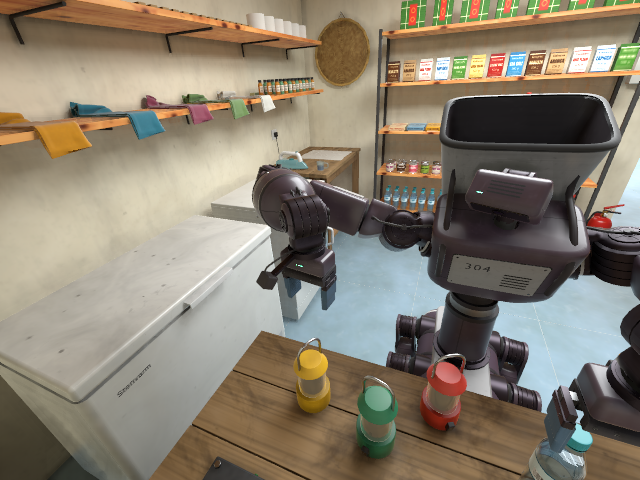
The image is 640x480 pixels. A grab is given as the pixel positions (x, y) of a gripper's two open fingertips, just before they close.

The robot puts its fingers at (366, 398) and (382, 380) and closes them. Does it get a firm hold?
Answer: Yes

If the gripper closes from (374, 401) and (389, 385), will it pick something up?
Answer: Yes

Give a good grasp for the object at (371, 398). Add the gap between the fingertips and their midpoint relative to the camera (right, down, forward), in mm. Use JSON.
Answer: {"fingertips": [[356, 393], [374, 374]], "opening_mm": 55, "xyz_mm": [86, 272, 556]}

